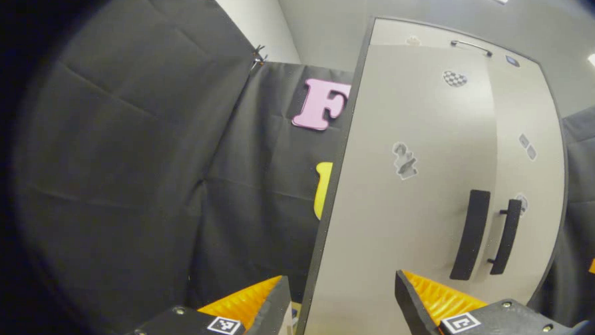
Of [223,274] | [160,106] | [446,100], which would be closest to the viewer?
[446,100]

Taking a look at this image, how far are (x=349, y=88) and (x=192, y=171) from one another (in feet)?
2.922

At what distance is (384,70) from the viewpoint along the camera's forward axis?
1.163 ft

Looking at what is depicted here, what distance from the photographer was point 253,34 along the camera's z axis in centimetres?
149.6

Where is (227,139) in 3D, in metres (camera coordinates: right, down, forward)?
(-0.363, -0.160, 1.039)

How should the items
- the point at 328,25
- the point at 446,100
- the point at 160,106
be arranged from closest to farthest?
the point at 446,100 → the point at 160,106 → the point at 328,25

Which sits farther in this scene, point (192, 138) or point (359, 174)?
point (192, 138)

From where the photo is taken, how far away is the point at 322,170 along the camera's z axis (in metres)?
0.933

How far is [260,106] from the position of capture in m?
1.089

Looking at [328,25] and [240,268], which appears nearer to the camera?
[240,268]

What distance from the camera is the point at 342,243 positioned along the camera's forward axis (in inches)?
12.29

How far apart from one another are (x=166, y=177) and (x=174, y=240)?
29.5 cm

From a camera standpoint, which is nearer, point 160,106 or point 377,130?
point 377,130

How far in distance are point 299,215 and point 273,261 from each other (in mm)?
275

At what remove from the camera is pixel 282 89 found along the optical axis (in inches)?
43.26

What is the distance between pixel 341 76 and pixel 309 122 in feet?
1.191

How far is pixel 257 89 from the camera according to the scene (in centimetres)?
111.8

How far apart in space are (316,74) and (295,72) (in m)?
0.125

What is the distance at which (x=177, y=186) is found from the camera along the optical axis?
0.791m

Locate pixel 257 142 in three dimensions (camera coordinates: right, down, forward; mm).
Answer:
(-201, -140, 1028)

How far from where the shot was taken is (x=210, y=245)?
880mm

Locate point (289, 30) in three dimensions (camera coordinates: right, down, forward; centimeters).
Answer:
(-19.7, -190.7, 212.9)

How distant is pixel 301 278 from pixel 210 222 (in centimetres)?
50.9
